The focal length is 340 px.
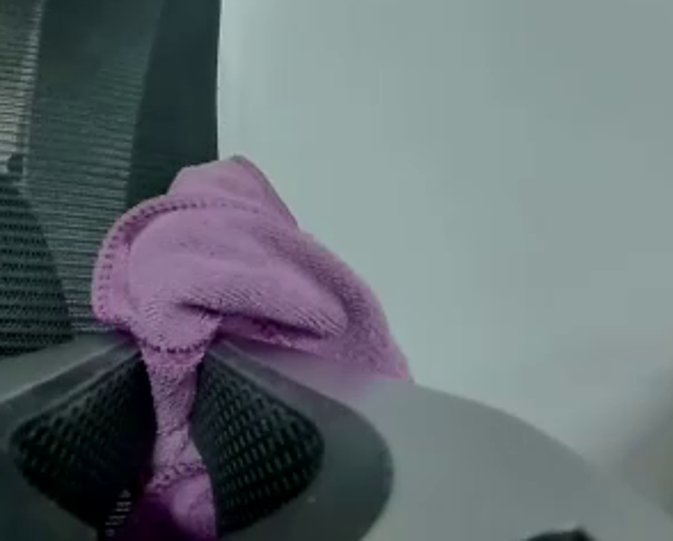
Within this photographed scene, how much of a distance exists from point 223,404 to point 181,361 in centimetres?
1.6

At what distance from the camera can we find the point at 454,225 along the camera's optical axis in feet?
0.627

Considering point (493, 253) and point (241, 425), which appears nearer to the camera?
point (241, 425)

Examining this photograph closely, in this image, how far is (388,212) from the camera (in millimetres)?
209

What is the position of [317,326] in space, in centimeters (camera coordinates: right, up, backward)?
(-0.5, -1.6, -10.5)

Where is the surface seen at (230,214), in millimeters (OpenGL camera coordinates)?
(-32, 17, -104)

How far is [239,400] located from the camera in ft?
0.285

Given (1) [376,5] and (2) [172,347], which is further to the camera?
(1) [376,5]

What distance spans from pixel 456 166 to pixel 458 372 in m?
0.102

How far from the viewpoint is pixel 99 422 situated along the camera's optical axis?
0.235ft

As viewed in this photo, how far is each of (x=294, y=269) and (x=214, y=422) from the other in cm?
5.0

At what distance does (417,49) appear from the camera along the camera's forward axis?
188mm

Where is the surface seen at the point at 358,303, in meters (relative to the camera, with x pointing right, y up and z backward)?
(0.006, -0.010, -0.110)

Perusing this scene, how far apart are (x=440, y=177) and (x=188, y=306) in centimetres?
15.1

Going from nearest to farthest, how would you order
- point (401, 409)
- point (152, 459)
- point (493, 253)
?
point (401, 409)
point (152, 459)
point (493, 253)

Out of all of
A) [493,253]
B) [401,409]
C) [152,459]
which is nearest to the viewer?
[401,409]

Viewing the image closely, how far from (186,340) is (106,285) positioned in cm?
3.1

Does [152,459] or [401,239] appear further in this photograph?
[401,239]

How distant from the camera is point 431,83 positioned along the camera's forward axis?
188mm

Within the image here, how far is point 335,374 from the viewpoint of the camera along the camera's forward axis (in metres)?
0.087

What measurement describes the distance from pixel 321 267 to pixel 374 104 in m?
0.143

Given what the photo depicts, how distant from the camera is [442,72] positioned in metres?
0.183

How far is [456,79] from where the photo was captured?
180 millimetres
